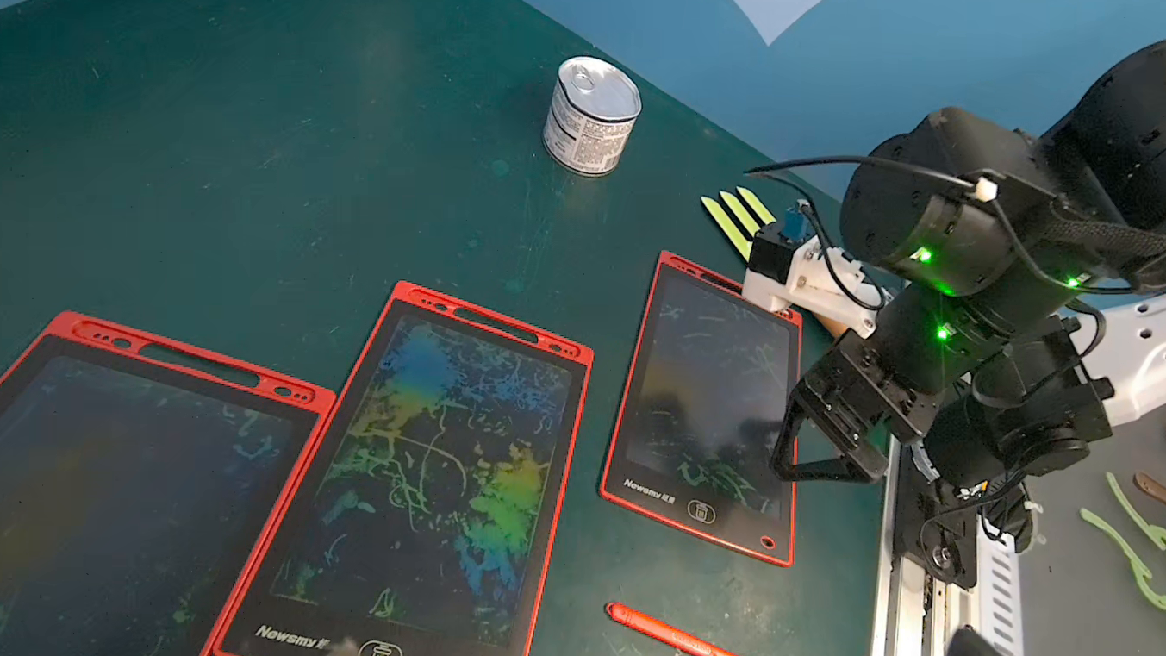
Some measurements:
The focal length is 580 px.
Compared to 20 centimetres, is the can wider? no
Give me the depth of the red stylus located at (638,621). 33.7 centimetres
